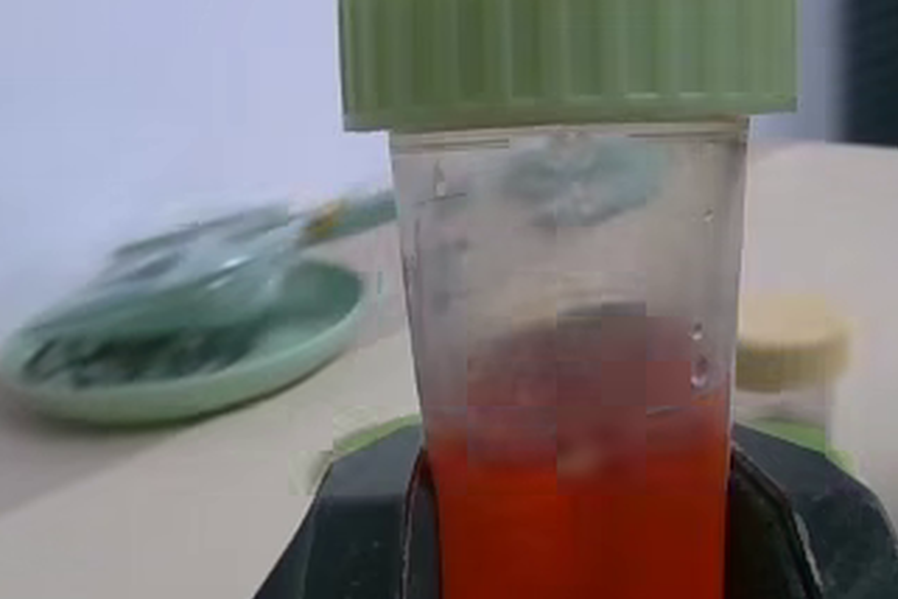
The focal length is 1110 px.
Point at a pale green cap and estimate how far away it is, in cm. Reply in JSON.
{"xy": [552, 23], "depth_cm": 6.9}
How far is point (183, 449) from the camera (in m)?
0.509
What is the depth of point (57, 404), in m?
0.535
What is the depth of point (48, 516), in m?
0.464
